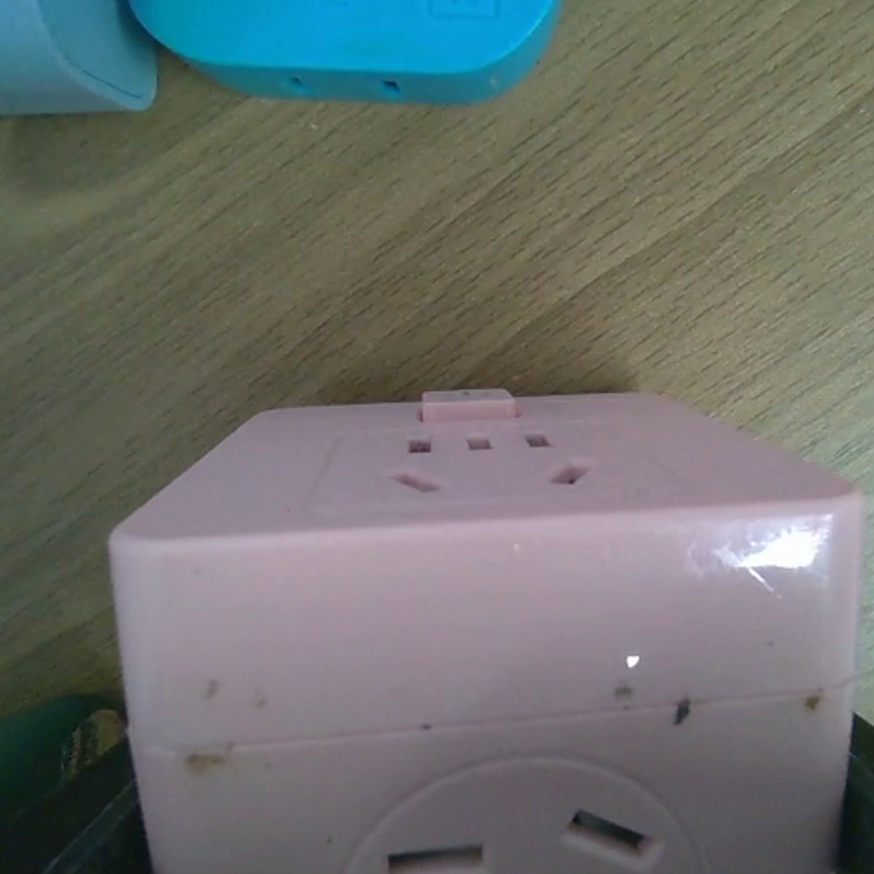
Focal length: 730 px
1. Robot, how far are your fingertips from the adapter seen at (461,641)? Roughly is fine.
4 centimetres.
